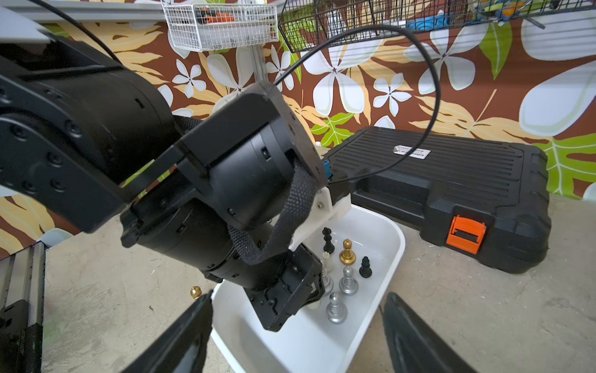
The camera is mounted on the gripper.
In the image from the wrist camera, what shift lines the gripper up on the white storage box located at (311,346)? Reply in plain English. 1.6 cm to the right and 17.8 cm down, then it's aligned.
find the forward offset of the white storage box located at (311,346) from the fingertips along the gripper's axis
Tell me briefly. About 7.8 cm.
What advance is still needed to bring the fingertips level with the gold pawn located at (346,257)? Tell me briefly. 18.1 cm along the approach axis.
Is 80 cm more than the distance from the fingertips to the black toolcase? Write 1 for yes and 0 for no. 1
